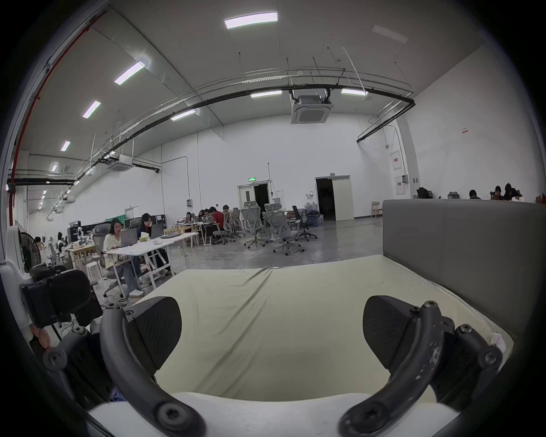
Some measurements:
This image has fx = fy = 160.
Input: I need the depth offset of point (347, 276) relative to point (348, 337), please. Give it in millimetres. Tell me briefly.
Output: 547 millimetres.
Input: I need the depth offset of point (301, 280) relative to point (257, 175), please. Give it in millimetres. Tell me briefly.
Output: -6498 millimetres.
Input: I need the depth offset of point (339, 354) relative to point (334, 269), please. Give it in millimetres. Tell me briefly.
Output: -779 millimetres.
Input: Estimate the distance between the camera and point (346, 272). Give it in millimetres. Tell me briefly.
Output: Somewhere near 1116 millimetres.
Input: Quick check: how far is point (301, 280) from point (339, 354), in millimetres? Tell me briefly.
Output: Close to 675 millimetres.
